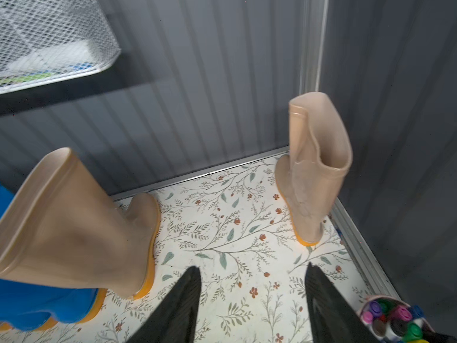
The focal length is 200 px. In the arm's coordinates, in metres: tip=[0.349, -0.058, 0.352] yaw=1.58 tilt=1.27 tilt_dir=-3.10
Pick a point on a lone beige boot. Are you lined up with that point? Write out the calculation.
Lone beige boot: pixel (315, 174)
Where the gripper would land if lowered straight down: below the image
Offset right in the image: about 0.067 m
Offset up in the image: about 0.149 m
Image right, in the arm's axes = (cos(yaw), sin(yaw)) = (cos(1.58), sin(1.58)) = (-0.009, 1.000)
Image up, in the arm's axes = (-sin(yaw), cos(yaw)) = (-1.000, -0.009)
Move = offset right * image right + offset up * image up = 0.067 * (-0.009, 1.000) + 0.149 * (-1.000, -0.009) = (-0.150, 0.066) m
New position = tip + move = (0.349, -0.058) + (-0.150, 0.066) = (0.199, 0.008) m
Length of the move = sqrt((-0.150)^2 + 0.066^2) = 0.164 m
Lined up (within 0.02 m)? 0.164 >= 0.02, so no
